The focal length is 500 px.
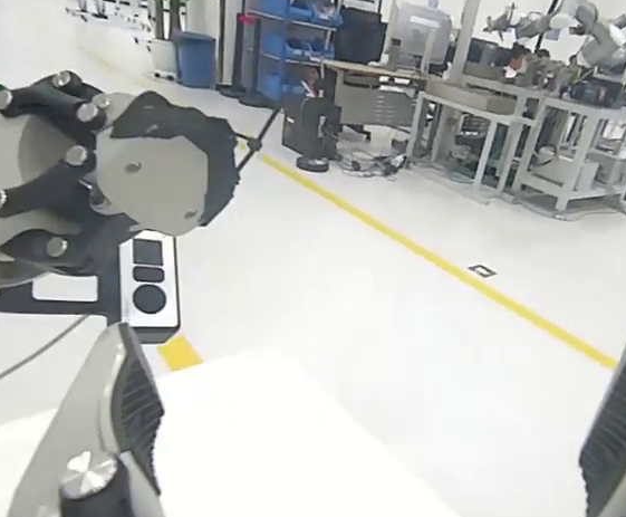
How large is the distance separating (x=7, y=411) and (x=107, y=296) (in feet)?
4.398

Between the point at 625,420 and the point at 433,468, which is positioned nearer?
the point at 625,420

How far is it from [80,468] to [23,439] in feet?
1.630

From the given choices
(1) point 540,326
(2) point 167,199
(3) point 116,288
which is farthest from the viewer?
(1) point 540,326

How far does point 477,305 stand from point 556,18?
219.3 cm

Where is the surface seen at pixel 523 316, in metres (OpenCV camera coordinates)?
(1.010, 0.280, 2.232)

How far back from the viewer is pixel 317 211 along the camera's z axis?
10.089 ft

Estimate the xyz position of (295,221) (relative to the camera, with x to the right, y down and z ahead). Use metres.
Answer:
(-0.074, -0.195, 2.883)

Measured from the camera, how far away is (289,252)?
8.241 ft

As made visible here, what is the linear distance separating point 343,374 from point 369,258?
95.4cm

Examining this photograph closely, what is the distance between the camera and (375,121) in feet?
14.193

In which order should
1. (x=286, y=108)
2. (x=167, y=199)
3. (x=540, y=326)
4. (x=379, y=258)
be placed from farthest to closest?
1. (x=286, y=108)
2. (x=379, y=258)
3. (x=540, y=326)
4. (x=167, y=199)

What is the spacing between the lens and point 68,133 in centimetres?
21.3

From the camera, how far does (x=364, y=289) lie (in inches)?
89.77

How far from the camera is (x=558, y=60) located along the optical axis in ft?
12.652

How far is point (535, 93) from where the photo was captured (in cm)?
368.3

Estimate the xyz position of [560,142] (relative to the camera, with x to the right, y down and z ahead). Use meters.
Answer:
(1.994, -0.918, 3.791)

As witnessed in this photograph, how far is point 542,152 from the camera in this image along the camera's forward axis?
3.794 meters

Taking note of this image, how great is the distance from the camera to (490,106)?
3.803m

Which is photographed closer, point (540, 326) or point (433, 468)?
point (433, 468)

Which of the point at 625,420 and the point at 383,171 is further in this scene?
the point at 383,171

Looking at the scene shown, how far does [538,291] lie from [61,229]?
8.590 feet

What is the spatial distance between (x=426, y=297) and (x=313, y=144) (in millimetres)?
2084
